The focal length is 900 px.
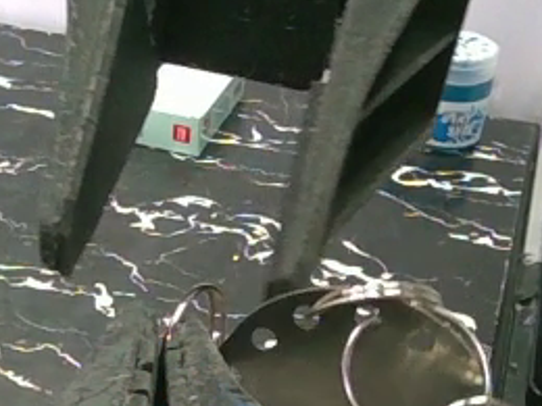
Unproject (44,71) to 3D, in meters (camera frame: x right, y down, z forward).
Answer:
(-0.187, -0.108, 0.729)

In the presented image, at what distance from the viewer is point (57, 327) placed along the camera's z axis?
458 mm

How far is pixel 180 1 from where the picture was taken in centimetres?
19.5

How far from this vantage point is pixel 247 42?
7.89 inches

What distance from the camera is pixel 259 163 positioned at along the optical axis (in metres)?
0.628

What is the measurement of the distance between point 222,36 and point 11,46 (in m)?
0.617

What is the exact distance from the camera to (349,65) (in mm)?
151

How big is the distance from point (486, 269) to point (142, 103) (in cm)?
39.7

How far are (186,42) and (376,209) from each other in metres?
0.400

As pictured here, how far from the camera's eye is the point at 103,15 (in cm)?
15.4

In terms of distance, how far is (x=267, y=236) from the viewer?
1.810ft

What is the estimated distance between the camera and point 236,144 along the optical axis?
650 mm

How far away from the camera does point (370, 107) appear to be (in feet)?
0.509

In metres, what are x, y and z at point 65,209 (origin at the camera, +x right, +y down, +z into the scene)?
(-0.035, 0.001, 0.150)

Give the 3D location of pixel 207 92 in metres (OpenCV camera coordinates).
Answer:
(-0.047, -0.079, 0.647)
